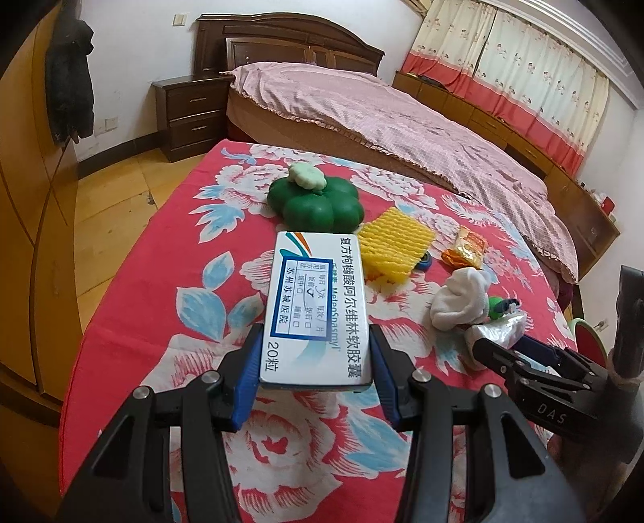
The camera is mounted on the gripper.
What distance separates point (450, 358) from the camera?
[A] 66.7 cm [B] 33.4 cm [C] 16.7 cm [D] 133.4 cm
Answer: [C] 16.7 cm
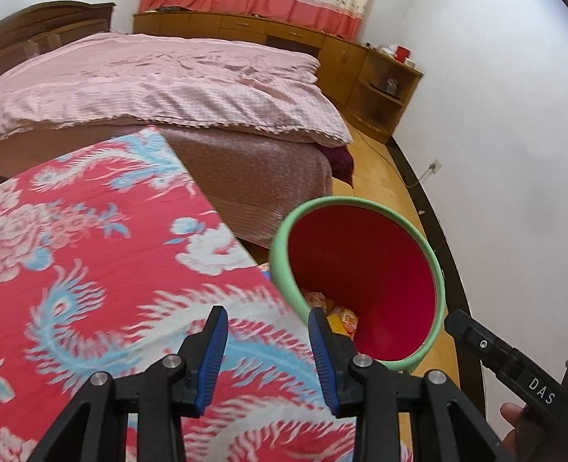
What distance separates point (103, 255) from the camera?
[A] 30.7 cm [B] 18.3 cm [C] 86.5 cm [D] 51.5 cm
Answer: [B] 18.3 cm
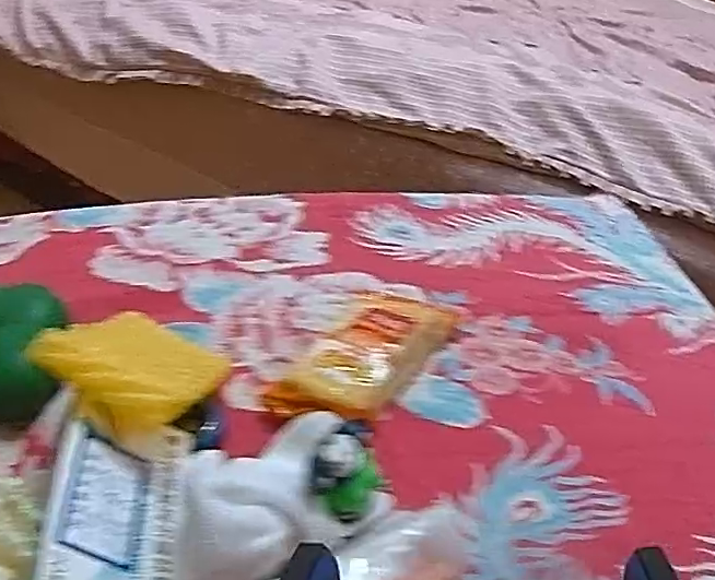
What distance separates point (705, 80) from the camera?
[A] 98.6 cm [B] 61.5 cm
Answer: [A] 98.6 cm
